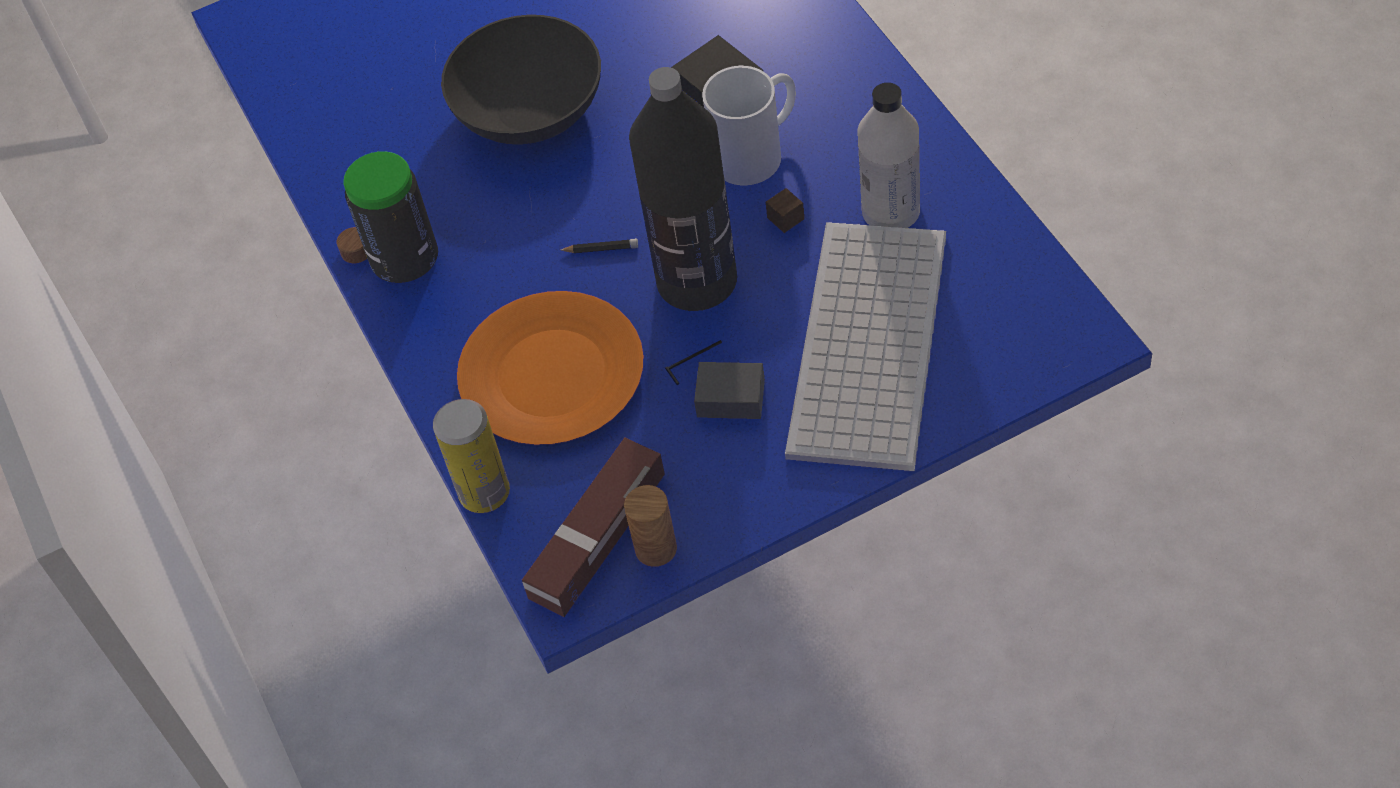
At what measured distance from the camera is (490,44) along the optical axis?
240.3cm

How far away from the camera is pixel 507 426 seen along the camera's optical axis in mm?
2122

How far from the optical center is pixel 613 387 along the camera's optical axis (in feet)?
7.023

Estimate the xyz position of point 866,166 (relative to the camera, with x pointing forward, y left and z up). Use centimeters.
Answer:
(216.4, -17.5, 23.9)

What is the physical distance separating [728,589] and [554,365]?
33.59 inches

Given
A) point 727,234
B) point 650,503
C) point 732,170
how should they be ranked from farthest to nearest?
point 732,170, point 727,234, point 650,503

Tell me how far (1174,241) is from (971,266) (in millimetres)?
1121

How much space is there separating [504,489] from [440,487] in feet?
3.417

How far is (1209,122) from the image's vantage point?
3.350 m

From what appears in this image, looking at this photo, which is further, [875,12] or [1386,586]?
[875,12]

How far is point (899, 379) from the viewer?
210.7 centimetres

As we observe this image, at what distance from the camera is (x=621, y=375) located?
214.7 cm

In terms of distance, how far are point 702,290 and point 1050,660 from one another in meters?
0.941

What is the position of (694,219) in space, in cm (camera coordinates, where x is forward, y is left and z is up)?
(207.8, 0.6, 17.6)

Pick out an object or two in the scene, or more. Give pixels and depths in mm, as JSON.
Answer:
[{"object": "can", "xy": [471, 455], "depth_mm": 1991}, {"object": "keyboard", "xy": [867, 347], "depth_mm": 2134}]

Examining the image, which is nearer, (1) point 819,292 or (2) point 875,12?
(1) point 819,292

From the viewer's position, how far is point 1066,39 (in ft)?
11.435

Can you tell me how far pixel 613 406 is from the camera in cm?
212.2
